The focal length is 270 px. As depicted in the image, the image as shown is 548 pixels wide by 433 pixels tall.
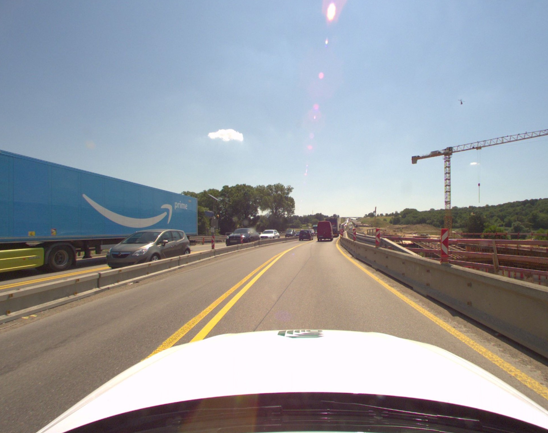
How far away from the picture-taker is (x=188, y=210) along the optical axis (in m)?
20.7

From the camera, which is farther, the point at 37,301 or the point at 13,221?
the point at 13,221

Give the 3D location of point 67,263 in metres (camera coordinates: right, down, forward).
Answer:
(-8.13, 1.88, 11.61)

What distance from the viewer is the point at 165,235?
1448cm

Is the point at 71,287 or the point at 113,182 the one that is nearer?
the point at 71,287

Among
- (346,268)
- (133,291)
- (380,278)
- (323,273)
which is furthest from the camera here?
(346,268)

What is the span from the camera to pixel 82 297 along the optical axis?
21.1 feet

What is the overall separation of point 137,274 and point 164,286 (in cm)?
150

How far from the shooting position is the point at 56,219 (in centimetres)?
1092

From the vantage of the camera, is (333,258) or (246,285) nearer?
(246,285)

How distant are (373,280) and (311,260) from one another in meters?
5.48

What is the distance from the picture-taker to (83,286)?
661cm

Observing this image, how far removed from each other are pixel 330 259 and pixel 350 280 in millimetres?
5396

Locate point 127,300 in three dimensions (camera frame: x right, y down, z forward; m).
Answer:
(-3.17, 1.82, 6.23)

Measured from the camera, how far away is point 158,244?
1162 cm

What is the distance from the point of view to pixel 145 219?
1590 cm

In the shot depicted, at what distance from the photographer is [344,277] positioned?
8263 mm

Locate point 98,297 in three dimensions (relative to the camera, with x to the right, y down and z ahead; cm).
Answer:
(-400, 185, 663)

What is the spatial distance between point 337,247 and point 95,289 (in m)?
17.0

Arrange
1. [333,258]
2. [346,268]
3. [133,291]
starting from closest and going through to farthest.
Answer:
[133,291] < [346,268] < [333,258]

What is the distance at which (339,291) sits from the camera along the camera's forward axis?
635cm

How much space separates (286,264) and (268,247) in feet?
38.8

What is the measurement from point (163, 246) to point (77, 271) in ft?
10.4
